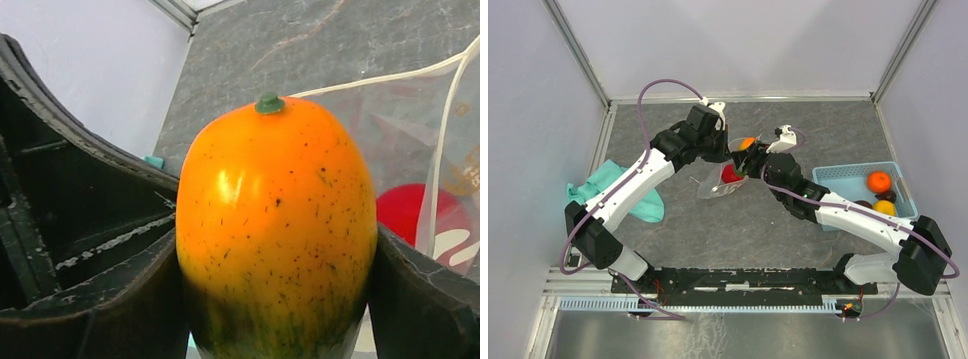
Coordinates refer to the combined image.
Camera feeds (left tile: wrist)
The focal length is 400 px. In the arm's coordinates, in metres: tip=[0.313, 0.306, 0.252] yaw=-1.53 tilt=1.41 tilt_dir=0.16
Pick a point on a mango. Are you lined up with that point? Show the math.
Mango: at (276, 249)
Going straight down, the gripper lands at: (462, 309)
Offset right in the picture: about 0.032 m, after correcting for the viewing angle (in raw pixels, the point is left of the landing spot)
Offset up in the picture: about -0.027 m, after correcting for the viewing angle (in raw pixels, the point is above the landing spot)
Picture right, in the arm's axes = (cos(yaw), sin(yaw)) = (cos(-1.53), sin(-1.53)) = (0.041, -0.999)
Picture up, in the arm's axes = (-sin(yaw), cos(yaw)) = (0.999, 0.041)
Move = offset right * picture right + offset up * picture up = 0.032 * (0.041, -0.999) + (-0.027) * (0.999, 0.041) = (-0.026, -0.033) m
Target = tip + move = (0.313, 0.306) + (-0.026, -0.033) = (0.287, 0.273) m
Distance to move = sqrt((-0.026)^2 + (-0.033)^2) = 0.042 m
Lined up (within 0.02 m)? 0.042 >= 0.02, so no
